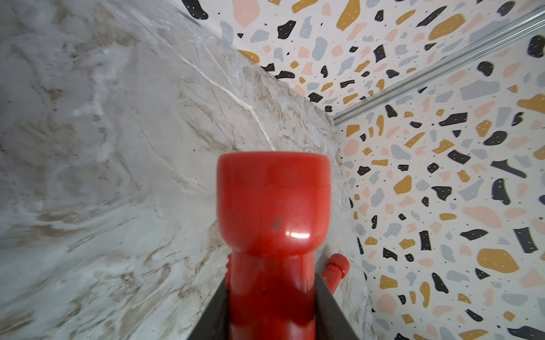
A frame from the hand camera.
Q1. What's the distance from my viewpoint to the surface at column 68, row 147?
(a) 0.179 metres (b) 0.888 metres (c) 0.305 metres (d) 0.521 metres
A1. a

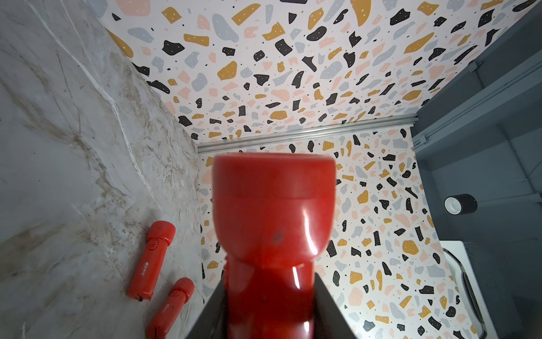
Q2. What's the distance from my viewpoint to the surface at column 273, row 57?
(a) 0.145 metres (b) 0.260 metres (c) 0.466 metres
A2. c

